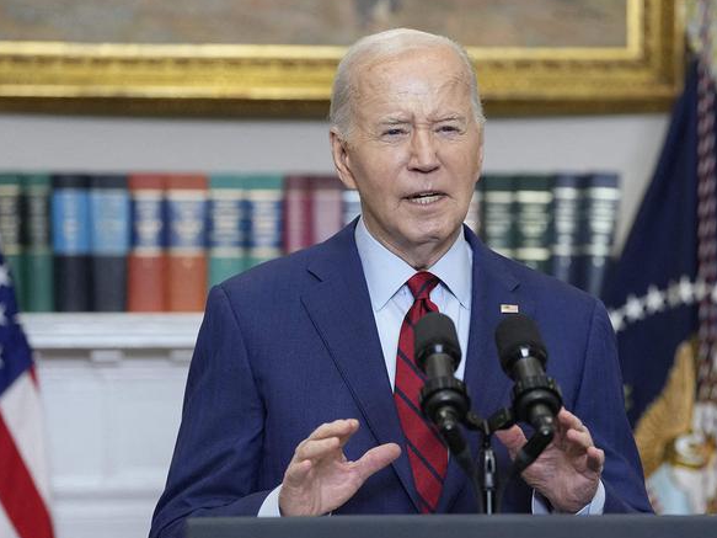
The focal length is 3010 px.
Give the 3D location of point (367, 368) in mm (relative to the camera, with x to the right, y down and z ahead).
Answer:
(13, 150, 4528)

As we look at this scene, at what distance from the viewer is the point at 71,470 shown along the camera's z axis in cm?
904

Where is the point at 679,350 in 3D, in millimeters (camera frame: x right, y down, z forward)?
(959, 243, 8983)

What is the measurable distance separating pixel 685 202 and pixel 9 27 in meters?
2.09

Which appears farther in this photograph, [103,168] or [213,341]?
[103,168]

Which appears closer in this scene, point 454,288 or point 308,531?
point 308,531

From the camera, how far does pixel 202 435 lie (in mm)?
4497

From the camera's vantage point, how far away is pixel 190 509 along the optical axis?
4345 mm

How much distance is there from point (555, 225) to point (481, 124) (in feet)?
14.1

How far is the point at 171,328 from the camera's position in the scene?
880cm

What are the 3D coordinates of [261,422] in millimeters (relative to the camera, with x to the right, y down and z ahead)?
(-146, 231, 4534)

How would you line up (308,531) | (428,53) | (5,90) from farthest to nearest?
(5,90)
(428,53)
(308,531)

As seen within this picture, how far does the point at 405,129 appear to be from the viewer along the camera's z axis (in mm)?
4574

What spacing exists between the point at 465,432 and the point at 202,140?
4.90 metres

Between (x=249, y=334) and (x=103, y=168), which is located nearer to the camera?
(x=249, y=334)

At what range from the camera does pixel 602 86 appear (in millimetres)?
9340

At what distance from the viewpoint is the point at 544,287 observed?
16.1 feet

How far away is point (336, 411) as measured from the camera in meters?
4.48

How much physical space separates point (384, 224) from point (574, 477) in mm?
835

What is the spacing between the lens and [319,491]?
381 centimetres

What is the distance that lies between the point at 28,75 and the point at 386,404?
15.6 ft

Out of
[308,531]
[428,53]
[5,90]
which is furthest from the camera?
[5,90]

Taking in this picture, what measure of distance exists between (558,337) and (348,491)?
1.00m
